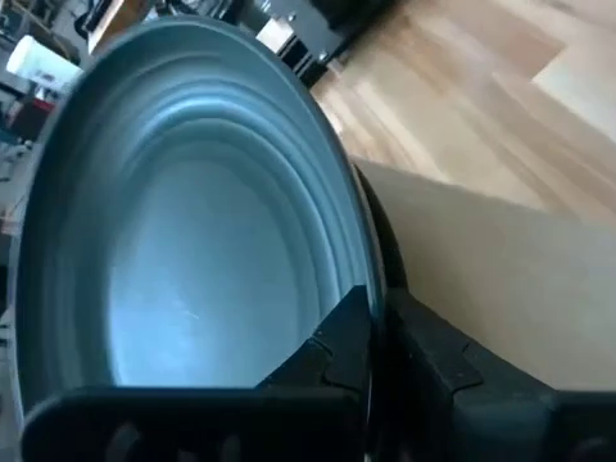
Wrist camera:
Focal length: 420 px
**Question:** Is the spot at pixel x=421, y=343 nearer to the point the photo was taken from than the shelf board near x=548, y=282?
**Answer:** yes

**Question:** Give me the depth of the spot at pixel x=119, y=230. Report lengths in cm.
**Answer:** approx. 18.9 cm

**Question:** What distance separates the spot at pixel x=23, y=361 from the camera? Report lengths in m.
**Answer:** approx. 0.189 m

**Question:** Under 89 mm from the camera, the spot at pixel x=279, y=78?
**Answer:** no

